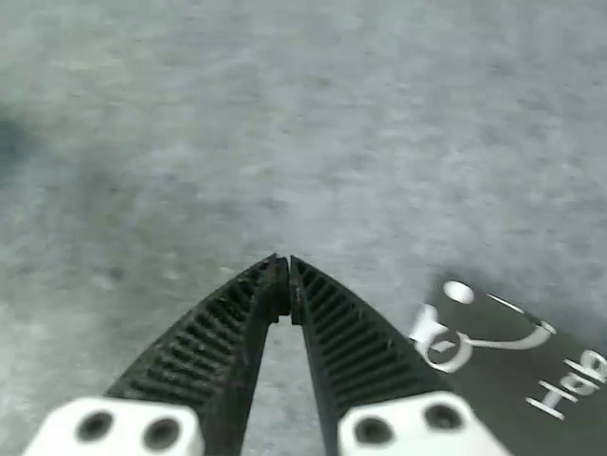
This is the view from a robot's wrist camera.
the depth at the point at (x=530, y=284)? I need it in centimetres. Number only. 24.1
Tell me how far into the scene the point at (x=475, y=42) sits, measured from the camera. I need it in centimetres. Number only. 22.0
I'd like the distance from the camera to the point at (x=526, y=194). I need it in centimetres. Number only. 23.2
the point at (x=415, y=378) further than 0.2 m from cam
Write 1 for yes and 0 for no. 0
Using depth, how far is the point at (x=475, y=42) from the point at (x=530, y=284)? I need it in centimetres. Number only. 13.4
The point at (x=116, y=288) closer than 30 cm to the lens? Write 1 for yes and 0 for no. 1
